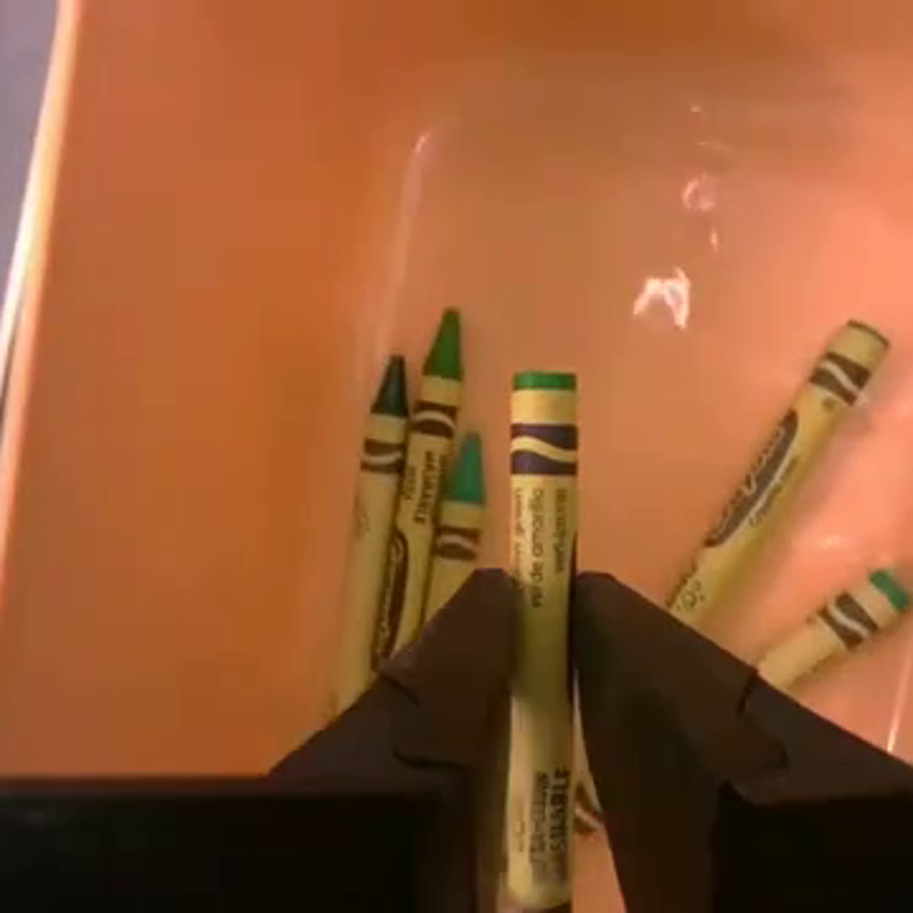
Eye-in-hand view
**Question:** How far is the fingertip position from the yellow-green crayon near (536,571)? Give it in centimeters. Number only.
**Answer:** 0.6

